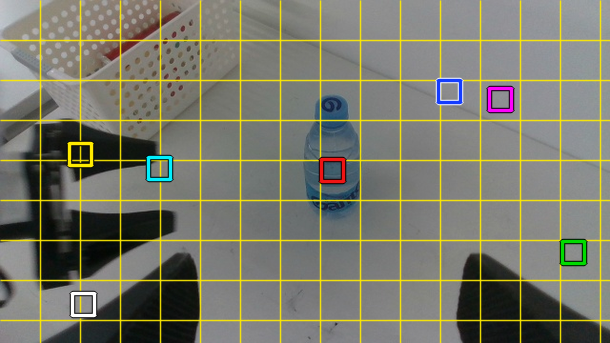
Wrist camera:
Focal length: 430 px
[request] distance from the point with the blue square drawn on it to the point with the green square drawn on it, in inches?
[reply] 10.4 inches
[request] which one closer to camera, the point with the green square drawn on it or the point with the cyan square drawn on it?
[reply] The point with the green square drawn on it
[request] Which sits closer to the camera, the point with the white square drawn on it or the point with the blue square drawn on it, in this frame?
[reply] The point with the white square drawn on it
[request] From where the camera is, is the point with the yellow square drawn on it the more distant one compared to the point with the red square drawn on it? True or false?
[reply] False
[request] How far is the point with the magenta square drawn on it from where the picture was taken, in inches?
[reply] 22.8 inches
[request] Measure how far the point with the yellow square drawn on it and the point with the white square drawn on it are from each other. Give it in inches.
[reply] 8.4 inches
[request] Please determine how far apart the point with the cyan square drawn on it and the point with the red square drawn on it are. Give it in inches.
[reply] 10.1 inches
